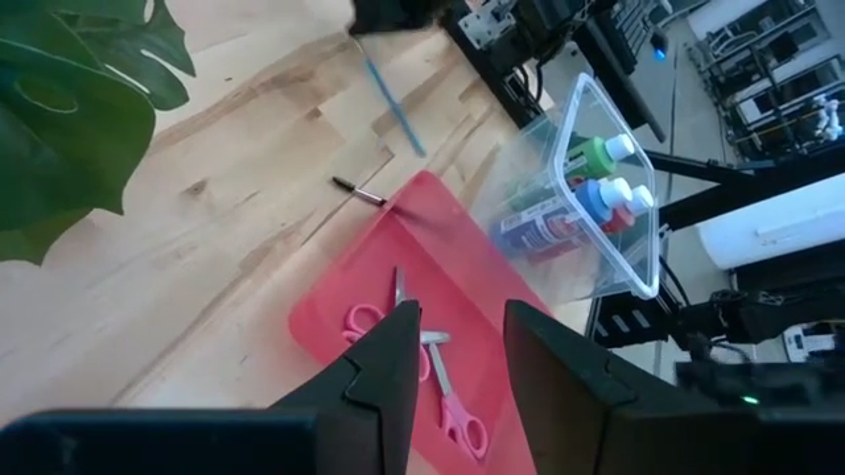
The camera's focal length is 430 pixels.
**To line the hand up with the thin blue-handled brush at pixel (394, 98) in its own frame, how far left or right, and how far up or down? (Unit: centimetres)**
left 5.0 centimetres and up 4.3 centimetres

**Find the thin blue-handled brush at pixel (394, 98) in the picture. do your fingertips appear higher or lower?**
lower

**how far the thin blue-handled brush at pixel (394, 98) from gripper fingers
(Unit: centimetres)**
43.7 centimetres

